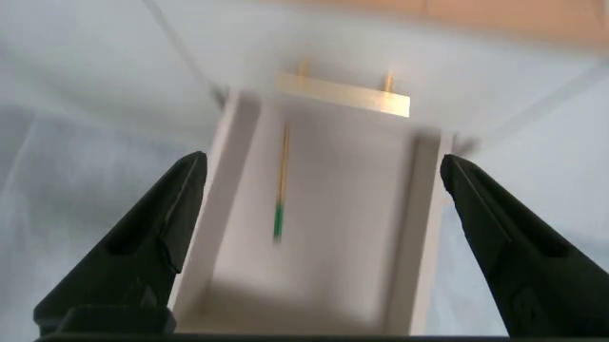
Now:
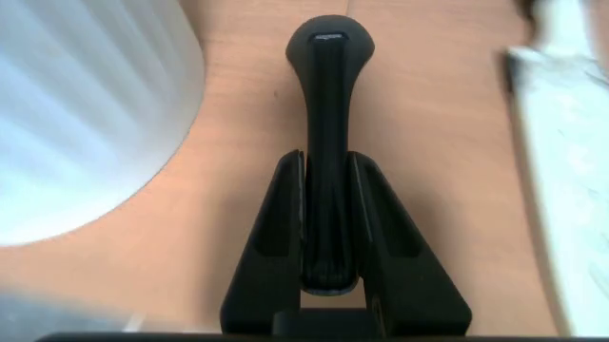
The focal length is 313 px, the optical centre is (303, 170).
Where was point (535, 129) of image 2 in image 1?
out of view
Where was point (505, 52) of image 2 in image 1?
out of view
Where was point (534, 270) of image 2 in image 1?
out of view
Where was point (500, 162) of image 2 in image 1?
out of view
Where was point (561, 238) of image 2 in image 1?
out of view
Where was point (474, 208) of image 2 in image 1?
out of view
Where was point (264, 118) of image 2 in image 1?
out of view
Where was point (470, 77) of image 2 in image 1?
out of view
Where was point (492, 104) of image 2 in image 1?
out of view
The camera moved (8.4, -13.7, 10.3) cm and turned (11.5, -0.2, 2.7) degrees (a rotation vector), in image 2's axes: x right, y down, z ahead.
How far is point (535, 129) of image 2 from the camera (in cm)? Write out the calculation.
In image 1: out of view, so can't triangulate
Depth by eye ≈ 14.5 cm
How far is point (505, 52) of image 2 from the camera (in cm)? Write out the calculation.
In image 1: out of view, so can't triangulate
Depth by eye ≈ 17.7 cm
